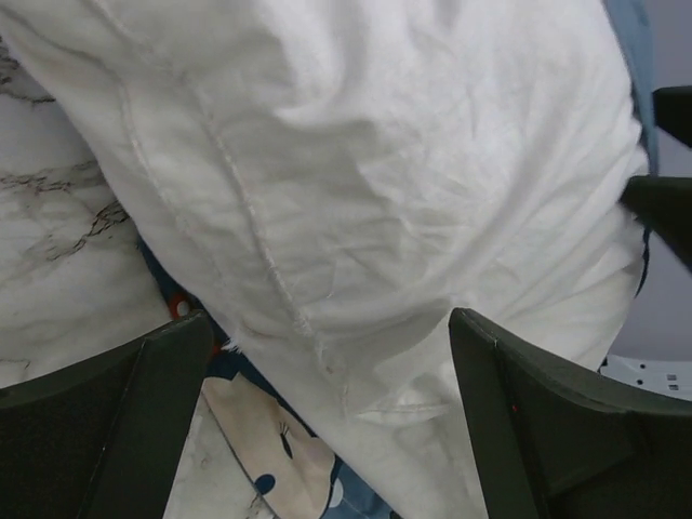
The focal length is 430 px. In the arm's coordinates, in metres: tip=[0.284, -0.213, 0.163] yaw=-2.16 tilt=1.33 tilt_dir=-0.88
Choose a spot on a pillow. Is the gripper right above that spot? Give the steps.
Pillow: at (357, 184)
Spot straight below the gripper: (313, 320)
Gap right in the picture ≈ -0.023 m, after correcting for the viewing angle (in raw pixels, the point is right of the landing spot)
Gap up in the picture ≈ 0.031 m
Picture right, in the arm's axes = (cos(yaw), sin(yaw)) = (cos(-2.16), sin(-2.16)) = (-0.556, -0.831)
Picture up, in the arm's axes = (-sin(yaw), cos(yaw)) = (0.831, -0.556)
Move = gap right × picture right + gap up × picture up = -0.023 × (-0.556, -0.831) + 0.031 × (0.831, -0.556) = (0.039, 0.002) m
Target = tip + move = (0.284, -0.213) + (0.039, 0.002) = (0.323, -0.211) m
Length of the move = √(0.039² + 0.002²) = 0.039 m
Lined up (within 0.02 m)? 0.039 ≥ 0.02, so no
